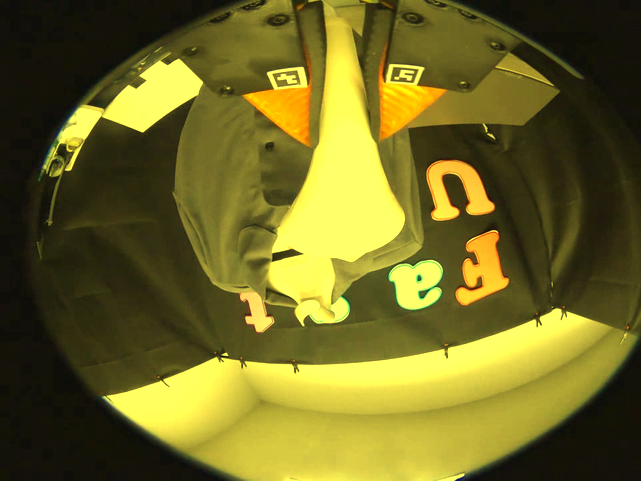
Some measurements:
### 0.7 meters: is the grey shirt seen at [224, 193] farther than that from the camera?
No

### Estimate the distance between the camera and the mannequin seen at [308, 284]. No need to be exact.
Roughly 0.35 meters

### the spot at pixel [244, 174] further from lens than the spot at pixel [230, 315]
No

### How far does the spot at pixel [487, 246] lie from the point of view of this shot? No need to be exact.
Roughly 0.75 meters

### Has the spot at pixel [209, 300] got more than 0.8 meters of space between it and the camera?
Yes

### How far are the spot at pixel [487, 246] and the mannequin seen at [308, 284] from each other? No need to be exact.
Roughly 0.86 meters

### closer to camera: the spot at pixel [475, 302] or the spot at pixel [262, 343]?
The spot at pixel [475, 302]

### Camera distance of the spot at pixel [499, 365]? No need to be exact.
Roughly 0.87 meters

